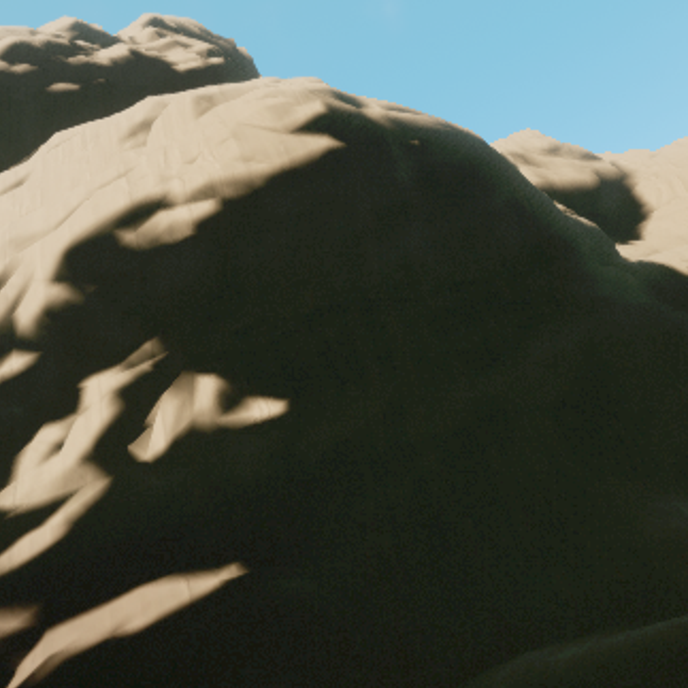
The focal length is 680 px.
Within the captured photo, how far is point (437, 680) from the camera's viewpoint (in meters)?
24.9

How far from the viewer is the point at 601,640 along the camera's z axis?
95.3 ft

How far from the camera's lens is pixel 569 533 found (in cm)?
2931

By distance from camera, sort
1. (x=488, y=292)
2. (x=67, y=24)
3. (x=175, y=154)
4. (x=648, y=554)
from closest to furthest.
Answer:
(x=648, y=554) < (x=175, y=154) < (x=488, y=292) < (x=67, y=24)

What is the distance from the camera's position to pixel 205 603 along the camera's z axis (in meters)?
24.7

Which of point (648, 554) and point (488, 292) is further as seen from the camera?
point (488, 292)

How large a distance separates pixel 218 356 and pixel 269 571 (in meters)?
8.59

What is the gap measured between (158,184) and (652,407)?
93.7 ft

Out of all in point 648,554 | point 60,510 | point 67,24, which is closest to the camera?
point 60,510

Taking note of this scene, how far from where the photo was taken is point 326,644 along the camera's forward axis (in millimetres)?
26407

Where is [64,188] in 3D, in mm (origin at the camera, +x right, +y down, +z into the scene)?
(-14191, -8085, 36864)

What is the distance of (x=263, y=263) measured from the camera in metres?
30.8

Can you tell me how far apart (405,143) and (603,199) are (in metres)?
42.9

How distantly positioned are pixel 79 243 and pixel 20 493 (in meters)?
10.0

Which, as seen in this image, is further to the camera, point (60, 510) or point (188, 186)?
point (188, 186)

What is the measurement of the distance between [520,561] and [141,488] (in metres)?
15.4

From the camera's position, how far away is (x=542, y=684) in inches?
1126

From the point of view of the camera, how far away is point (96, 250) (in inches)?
1159

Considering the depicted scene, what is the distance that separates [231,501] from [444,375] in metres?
11.4

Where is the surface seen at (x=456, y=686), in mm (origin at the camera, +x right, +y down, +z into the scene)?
(4343, 12877, 25595)

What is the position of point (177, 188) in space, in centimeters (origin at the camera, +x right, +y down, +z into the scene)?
(-698, -672, 3011)

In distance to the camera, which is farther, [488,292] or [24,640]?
[488,292]

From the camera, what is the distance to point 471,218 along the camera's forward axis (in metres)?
37.6
